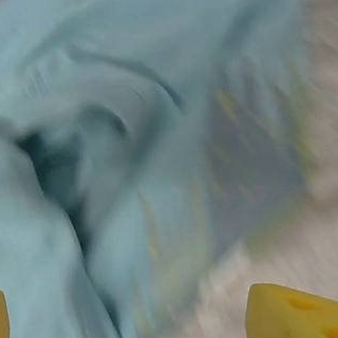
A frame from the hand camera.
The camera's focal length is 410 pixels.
Prompt: Does the end effector need a leftward or rightward shift to align with the rumpled light-blue t-shirt at column 99, row 109?
Response: left

Prompt: How far ahead of the fingertips, along the approach axis, is the rumpled light-blue t-shirt at column 99, row 109?
Response: about 10.5 centimetres

